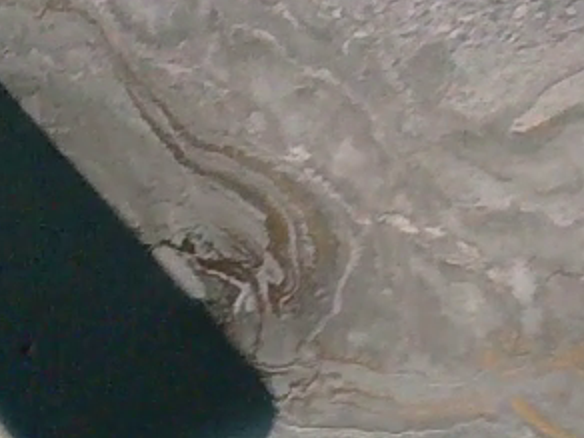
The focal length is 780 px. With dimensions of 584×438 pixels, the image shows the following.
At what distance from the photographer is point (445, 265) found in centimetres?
17.9

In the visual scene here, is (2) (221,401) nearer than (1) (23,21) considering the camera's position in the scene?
Yes

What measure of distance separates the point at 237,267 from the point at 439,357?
0.206 ft

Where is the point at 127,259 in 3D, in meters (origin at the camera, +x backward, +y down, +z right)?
(-0.221, 0.012, -0.045)

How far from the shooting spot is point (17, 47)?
0.854 ft

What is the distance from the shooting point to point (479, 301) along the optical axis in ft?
0.572

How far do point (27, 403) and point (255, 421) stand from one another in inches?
2.57

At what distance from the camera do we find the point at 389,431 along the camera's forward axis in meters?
0.190

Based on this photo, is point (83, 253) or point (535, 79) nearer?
point (535, 79)

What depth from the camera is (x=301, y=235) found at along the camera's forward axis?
0.202 m

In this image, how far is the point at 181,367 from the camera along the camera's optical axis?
0.195 metres

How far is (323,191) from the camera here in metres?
0.197

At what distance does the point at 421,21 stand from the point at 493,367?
0.080 meters

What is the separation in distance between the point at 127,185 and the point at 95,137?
19 mm

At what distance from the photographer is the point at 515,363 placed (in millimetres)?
170

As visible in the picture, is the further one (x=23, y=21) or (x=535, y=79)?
(x=23, y=21)

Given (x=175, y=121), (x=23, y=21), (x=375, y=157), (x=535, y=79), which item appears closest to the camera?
(x=535, y=79)

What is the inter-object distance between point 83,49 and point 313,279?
0.336ft

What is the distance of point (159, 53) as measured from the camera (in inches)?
8.87

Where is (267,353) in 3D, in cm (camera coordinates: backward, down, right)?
(-21.1, 3.7, -0.7)

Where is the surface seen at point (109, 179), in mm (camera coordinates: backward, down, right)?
(-241, -11, -54)

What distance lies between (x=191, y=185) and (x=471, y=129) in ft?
0.275

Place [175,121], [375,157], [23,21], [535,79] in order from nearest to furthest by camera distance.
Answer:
1. [535,79]
2. [375,157]
3. [175,121]
4. [23,21]
